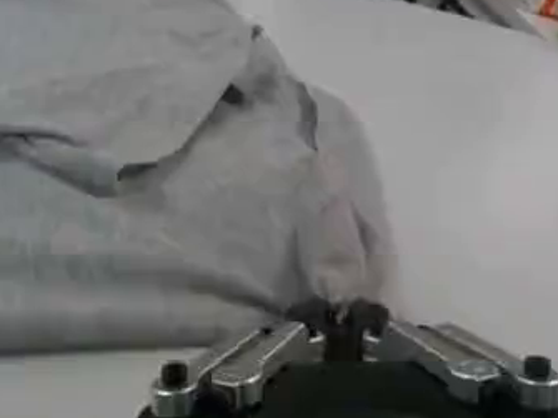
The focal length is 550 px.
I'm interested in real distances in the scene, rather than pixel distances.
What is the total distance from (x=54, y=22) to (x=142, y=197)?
0.186m

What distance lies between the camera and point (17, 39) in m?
0.340

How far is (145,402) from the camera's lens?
188 millimetres

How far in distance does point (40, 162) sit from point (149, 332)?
95 mm

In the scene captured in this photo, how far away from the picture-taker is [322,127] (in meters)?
0.323

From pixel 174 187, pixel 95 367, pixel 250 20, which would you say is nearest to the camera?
pixel 95 367

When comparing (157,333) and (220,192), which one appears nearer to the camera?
(157,333)

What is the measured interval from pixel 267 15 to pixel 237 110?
19.6 cm

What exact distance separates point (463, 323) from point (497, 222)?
0.316 feet

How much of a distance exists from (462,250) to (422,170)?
0.072 meters

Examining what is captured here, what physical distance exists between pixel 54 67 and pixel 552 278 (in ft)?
0.999

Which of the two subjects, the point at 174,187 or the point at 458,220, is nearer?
the point at 174,187

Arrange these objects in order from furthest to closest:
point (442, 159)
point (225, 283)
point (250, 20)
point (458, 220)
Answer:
1. point (250, 20)
2. point (442, 159)
3. point (458, 220)
4. point (225, 283)

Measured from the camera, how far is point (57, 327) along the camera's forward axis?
195 mm

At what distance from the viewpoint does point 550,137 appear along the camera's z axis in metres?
0.442

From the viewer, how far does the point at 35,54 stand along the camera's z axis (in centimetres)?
33.1

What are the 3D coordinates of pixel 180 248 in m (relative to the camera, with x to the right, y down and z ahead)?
(-0.039, 0.016, 0.227)

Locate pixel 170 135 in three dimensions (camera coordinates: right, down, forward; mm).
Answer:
(-53, -36, 276)

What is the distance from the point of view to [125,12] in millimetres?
401

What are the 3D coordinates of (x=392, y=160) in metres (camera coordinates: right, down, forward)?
(0.073, -0.031, 0.347)

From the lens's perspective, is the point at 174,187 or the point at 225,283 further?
the point at 174,187

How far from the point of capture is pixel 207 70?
1.062 ft

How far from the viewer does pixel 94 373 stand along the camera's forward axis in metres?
0.192
